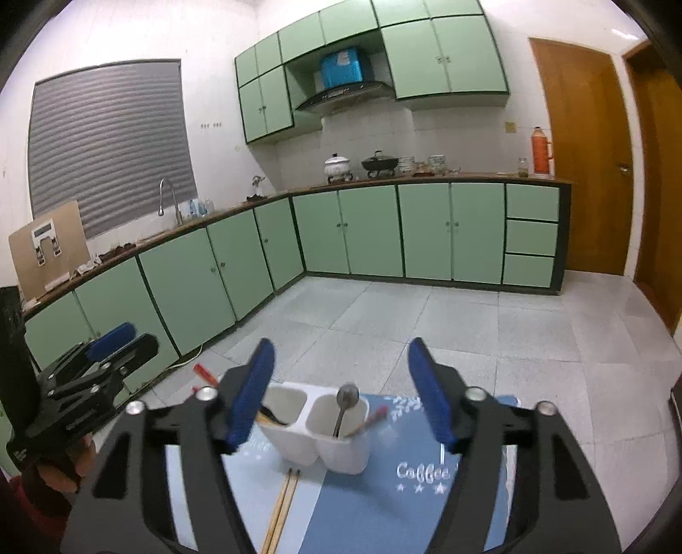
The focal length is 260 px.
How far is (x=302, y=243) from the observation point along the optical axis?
7.509 ft

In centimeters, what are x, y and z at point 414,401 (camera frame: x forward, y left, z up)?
(41.4, -12.7, -21.7)

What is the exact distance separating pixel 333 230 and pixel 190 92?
6.111 feet

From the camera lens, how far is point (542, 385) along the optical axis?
0.833 metres

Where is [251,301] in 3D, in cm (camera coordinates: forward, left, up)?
(182.6, 66.6, -16.6)

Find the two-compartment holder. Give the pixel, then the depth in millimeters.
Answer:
[318, 443], 270 millimeters

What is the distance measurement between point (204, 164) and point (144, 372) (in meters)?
1.729

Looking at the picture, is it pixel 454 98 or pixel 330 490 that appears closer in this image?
pixel 330 490

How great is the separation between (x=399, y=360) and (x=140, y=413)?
1268mm

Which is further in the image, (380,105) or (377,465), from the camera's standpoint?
(380,105)

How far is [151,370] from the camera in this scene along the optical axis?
1.183 m

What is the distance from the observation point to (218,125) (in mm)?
1922

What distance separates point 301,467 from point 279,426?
0.121 meters

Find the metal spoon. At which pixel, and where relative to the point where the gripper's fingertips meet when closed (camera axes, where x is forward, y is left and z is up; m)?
(345, 405), offset (0.181, -0.003, -0.127)

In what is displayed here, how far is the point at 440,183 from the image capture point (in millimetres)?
1506

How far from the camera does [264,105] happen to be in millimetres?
1937

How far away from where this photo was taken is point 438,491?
0.252m

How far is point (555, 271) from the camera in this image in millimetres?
1308

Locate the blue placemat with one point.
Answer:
(384, 503)
